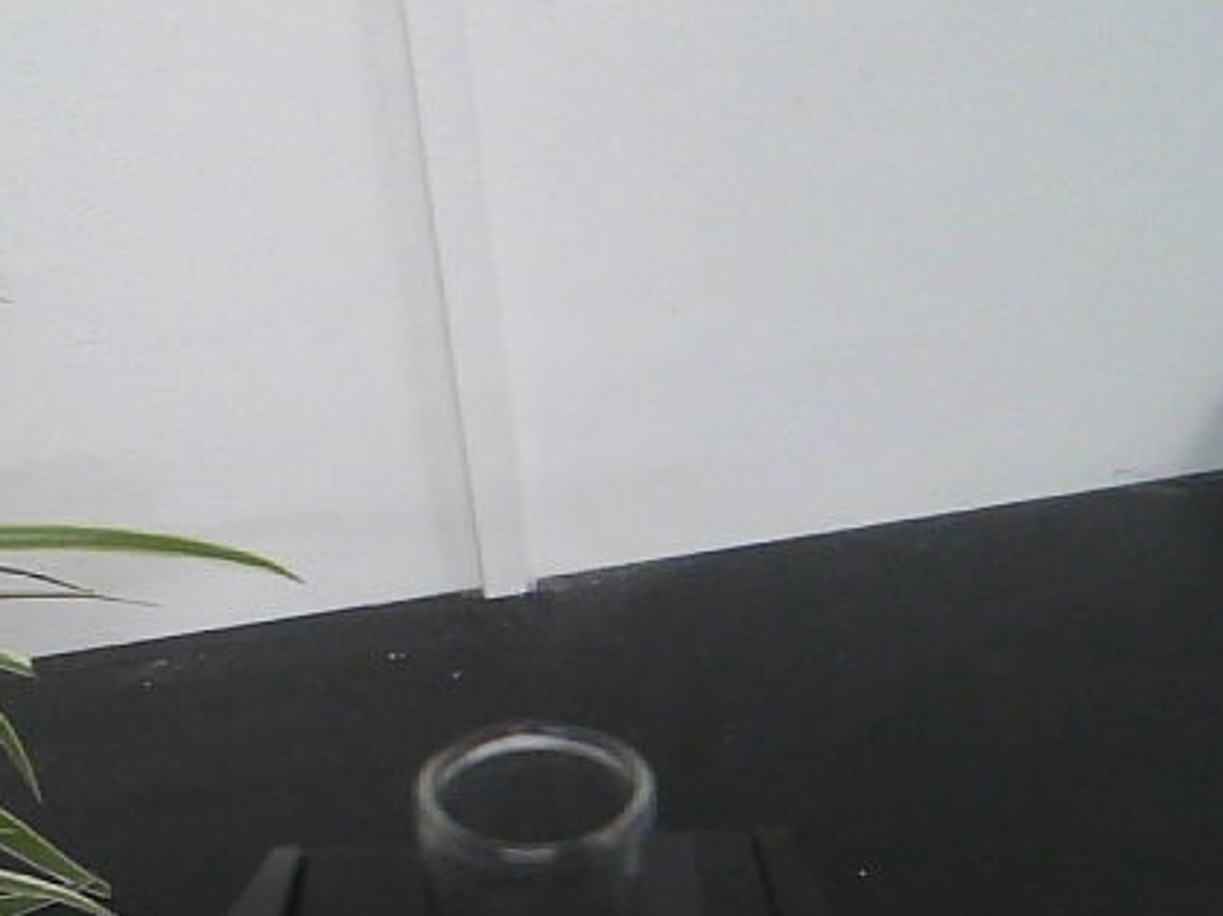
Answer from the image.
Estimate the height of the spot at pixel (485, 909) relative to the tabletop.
33 centimetres
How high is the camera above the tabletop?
40 centimetres
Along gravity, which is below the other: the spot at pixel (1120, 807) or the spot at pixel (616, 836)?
The spot at pixel (1120, 807)
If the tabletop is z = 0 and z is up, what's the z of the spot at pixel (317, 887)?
33 centimetres
